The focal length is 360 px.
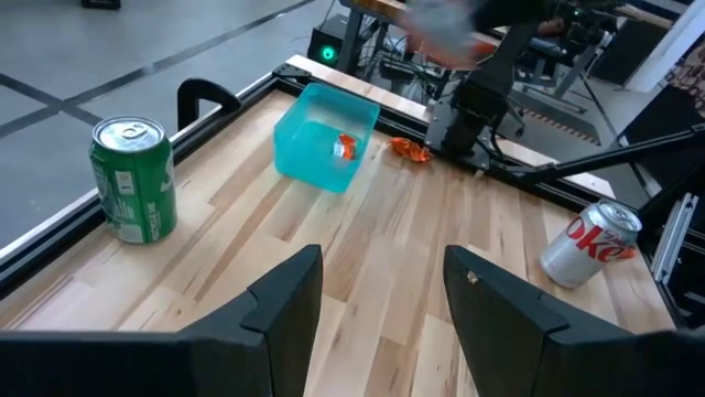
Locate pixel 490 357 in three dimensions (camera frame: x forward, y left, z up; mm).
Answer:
(79, -30, -35)

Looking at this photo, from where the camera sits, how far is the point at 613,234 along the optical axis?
0.43m

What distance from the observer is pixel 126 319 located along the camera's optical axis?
31.7 centimetres

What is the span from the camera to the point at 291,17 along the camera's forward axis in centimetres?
366.9

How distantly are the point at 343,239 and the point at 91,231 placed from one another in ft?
0.90

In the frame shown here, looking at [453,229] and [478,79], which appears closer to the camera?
[453,229]

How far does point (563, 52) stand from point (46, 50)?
2835mm

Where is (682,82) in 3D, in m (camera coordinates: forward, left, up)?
(2.991, -2.774, 1.010)

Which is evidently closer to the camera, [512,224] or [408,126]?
[512,224]

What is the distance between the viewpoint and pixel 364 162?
1.952 ft

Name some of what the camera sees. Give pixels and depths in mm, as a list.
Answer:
- light teal tray (325, 137): 616 mm

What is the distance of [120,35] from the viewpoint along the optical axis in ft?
8.09

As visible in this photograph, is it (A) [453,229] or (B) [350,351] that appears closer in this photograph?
(B) [350,351]

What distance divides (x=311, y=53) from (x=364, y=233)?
6.512 ft

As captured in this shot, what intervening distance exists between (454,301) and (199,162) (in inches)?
18.28

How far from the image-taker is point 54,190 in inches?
55.54

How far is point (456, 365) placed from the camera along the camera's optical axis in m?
0.37

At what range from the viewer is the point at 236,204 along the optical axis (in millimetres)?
451
